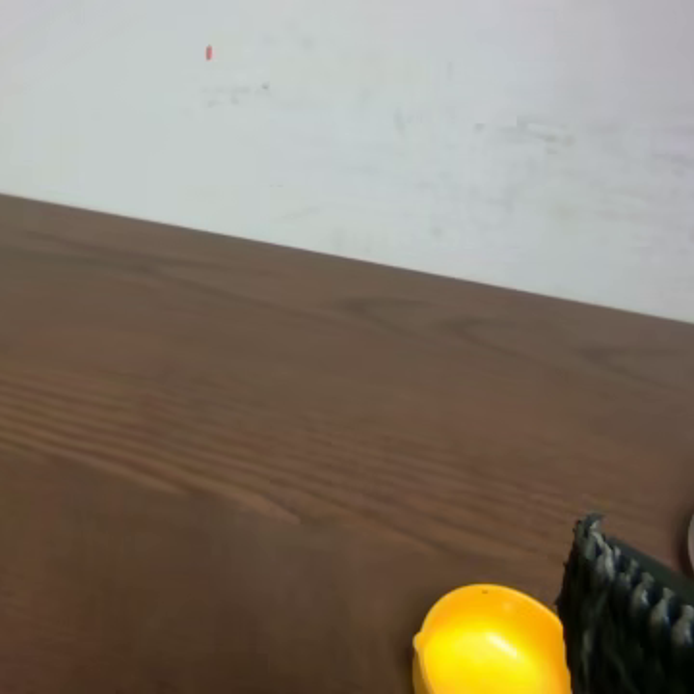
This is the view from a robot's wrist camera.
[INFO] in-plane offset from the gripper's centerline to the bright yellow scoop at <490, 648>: right 91 millimetres / down 155 millimetres
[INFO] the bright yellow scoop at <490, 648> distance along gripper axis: 107 millimetres
